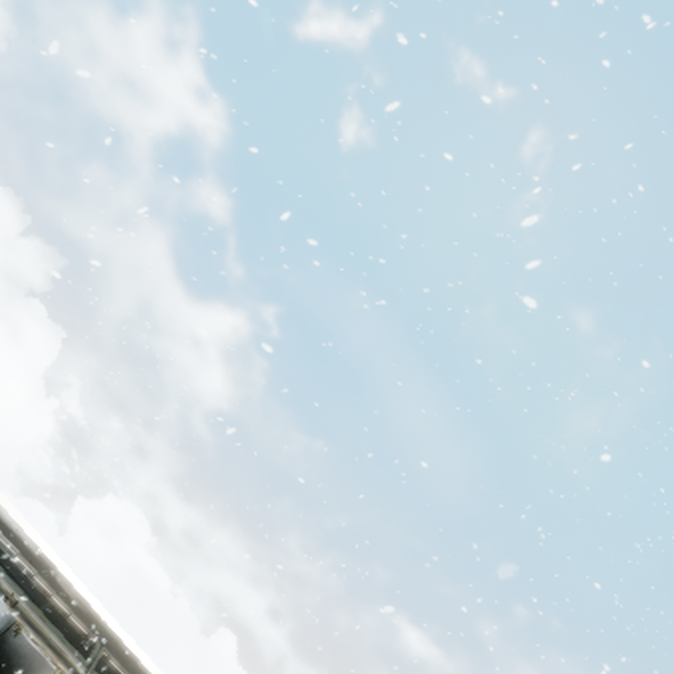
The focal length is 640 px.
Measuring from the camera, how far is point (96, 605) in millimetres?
13207

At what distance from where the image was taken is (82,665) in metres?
10.5

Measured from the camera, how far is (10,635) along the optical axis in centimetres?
965

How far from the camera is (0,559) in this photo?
46.9 feet

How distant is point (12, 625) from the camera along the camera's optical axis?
31.6 feet

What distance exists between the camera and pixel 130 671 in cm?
1246

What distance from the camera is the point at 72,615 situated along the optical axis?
11.1m

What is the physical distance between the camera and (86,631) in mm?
11150

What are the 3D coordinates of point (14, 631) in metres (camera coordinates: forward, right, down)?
(9.70, -5.23, 4.81)

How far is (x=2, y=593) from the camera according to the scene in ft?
32.9
